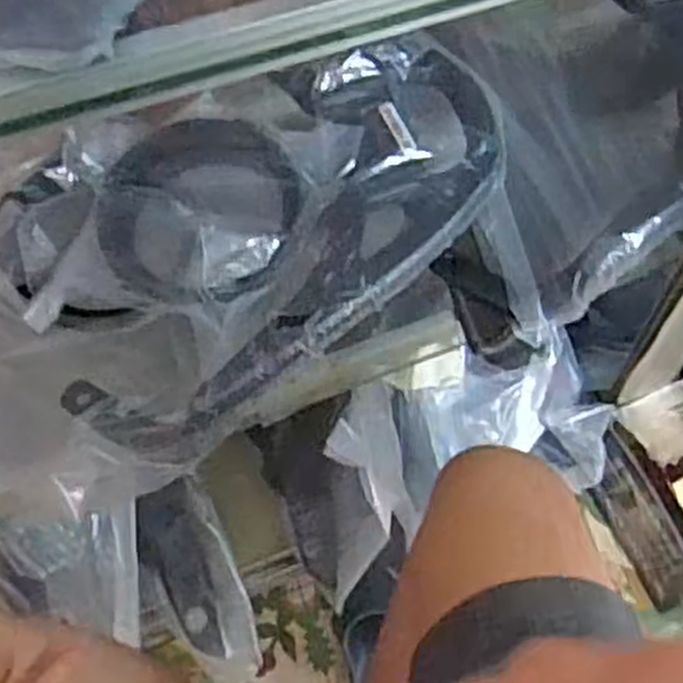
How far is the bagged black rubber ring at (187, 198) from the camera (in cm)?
65.9
